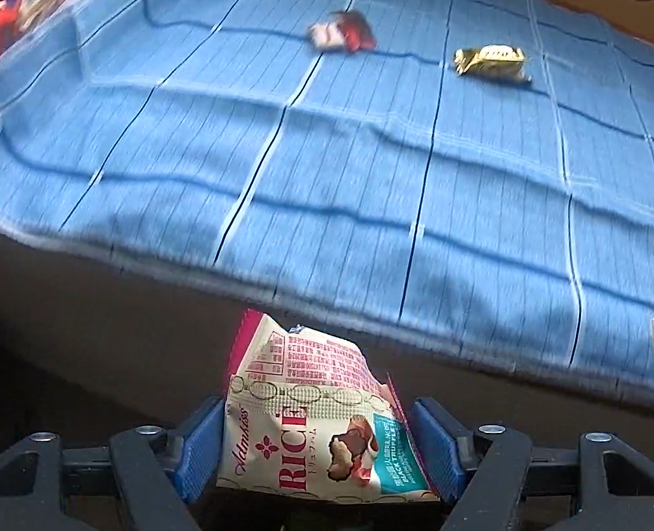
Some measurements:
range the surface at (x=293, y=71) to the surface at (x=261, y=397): 32.6 centimeters.
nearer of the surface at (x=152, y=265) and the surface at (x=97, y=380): The surface at (x=152, y=265).
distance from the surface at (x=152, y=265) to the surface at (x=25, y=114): 16.7 centimeters.
